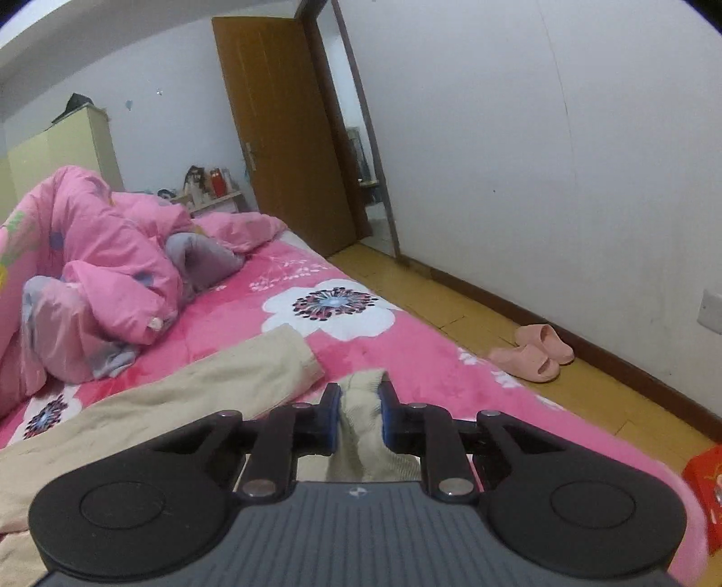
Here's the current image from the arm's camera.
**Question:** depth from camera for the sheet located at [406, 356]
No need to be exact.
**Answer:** Depth: 0.34 m.

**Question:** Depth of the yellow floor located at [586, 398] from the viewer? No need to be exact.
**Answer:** Around 0.82 m.

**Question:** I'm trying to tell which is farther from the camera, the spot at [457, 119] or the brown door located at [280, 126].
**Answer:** Farther: the brown door located at [280, 126]

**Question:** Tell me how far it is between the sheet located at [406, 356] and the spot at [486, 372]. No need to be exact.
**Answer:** approx 0.09 m

